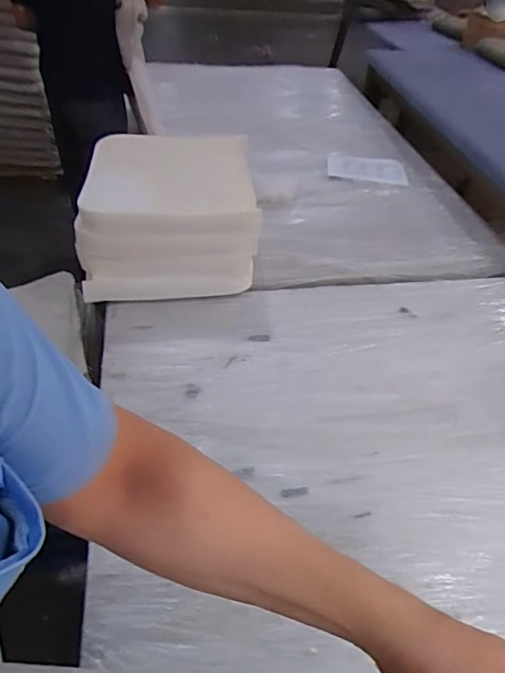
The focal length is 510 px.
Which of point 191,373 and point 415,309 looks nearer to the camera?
point 191,373

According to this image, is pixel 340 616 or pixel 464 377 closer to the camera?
pixel 340 616

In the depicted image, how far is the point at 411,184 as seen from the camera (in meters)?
1.856

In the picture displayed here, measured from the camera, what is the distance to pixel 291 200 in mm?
1683

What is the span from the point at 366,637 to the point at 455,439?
73.3 cm

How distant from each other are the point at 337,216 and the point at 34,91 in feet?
5.676

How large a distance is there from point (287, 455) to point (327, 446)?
0.263 feet

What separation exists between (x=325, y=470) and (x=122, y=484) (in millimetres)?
632

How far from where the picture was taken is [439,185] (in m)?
1.941

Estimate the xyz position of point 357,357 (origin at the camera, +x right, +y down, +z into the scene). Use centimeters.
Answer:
(24.0, 4.9, 116.5)

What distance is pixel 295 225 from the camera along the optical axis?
1.577 meters

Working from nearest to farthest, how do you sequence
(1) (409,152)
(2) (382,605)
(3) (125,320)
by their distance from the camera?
1. (2) (382,605)
2. (3) (125,320)
3. (1) (409,152)

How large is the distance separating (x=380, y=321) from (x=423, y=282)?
9.04 inches

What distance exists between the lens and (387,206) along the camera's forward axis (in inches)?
66.40

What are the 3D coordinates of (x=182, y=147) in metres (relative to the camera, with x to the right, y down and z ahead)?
(-0.200, -0.540, 1.447)

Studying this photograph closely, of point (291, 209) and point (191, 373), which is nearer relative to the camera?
point (191, 373)

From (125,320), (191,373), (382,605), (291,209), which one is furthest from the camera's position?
(291,209)

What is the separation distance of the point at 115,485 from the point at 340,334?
0.902m

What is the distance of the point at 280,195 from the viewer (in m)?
1.692

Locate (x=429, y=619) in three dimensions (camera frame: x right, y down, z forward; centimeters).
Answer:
(12.0, 19.2, 34.4)

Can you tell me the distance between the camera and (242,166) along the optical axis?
4.865ft

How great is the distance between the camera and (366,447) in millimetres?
981

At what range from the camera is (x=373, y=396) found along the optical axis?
108.9cm
